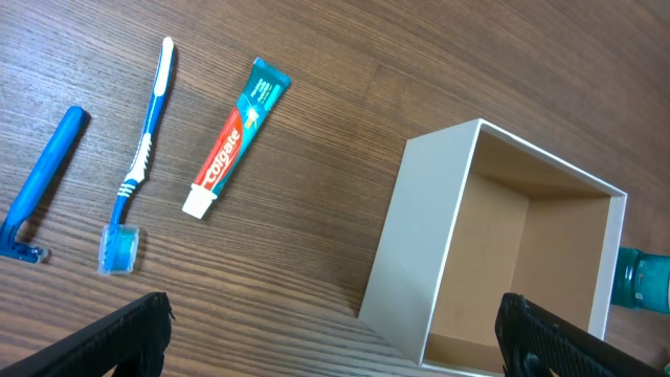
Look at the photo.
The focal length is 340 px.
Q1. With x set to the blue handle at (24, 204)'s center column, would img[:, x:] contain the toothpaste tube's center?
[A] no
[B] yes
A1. B

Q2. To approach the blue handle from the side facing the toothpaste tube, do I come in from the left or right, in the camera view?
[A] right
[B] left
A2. A

